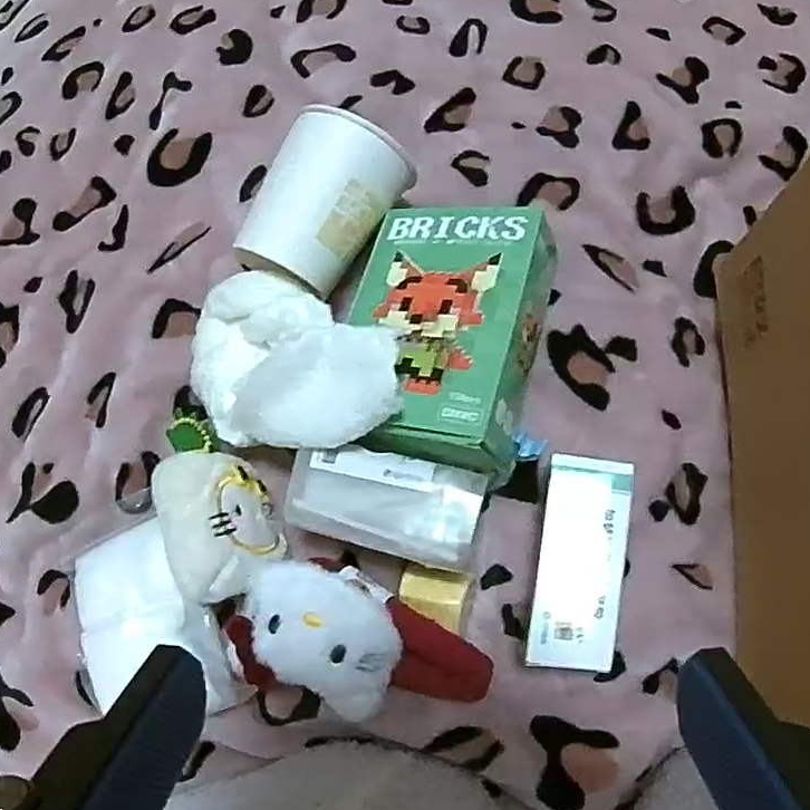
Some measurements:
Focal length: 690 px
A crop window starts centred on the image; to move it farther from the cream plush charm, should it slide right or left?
right
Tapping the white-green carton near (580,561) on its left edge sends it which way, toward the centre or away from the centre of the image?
away from the centre
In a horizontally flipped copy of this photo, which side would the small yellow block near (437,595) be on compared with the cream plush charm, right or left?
left
